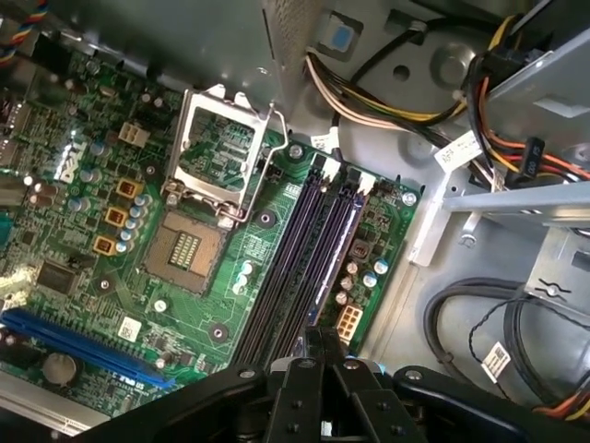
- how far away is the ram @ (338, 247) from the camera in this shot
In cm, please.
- Close to 19.5 centimeters.
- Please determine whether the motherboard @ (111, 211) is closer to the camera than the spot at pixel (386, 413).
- No
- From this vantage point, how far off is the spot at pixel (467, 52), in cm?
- Close to 22.1 centimeters.
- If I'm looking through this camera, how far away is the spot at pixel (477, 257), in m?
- Depth: 0.229 meters.
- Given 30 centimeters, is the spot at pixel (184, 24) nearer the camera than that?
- Yes
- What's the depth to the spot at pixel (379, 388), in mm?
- Maybe 99 millimeters.
